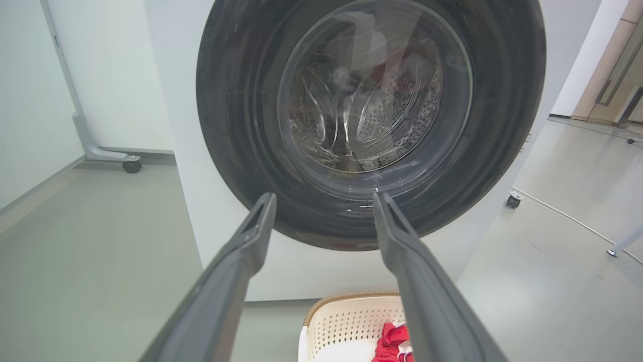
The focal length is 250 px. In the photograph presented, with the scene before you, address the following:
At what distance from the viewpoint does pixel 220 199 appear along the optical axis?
1.376 feet

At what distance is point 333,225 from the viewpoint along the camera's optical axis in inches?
17.46

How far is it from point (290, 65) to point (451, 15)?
0.721 ft

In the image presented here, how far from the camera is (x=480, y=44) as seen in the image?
0.328 meters

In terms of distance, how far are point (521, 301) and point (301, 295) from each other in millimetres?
673

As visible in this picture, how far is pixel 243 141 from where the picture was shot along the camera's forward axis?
0.353m

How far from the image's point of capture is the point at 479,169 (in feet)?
1.372

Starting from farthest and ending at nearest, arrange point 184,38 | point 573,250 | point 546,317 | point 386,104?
point 573,250 > point 546,317 > point 386,104 > point 184,38

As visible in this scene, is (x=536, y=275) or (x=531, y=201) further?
(x=531, y=201)

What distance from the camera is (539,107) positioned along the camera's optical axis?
366 mm

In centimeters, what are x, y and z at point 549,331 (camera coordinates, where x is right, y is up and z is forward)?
(62.9, -38.9, 64.7)

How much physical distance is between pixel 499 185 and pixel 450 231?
12.6 cm

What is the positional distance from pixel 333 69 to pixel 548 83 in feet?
1.051

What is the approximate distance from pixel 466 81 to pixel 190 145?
432 mm

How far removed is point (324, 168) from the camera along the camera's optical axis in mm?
442

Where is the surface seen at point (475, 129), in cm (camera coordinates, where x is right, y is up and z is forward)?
(25.0, 10.1, 39.5)

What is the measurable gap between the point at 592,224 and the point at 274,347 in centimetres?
151.6

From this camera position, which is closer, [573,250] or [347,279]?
[347,279]

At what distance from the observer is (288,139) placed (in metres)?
0.390

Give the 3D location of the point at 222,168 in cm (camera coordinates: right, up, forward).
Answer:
(-15.1, 3.5, 36.7)

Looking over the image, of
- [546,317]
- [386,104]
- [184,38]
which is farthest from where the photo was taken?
[546,317]

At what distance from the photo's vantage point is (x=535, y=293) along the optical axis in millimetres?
752
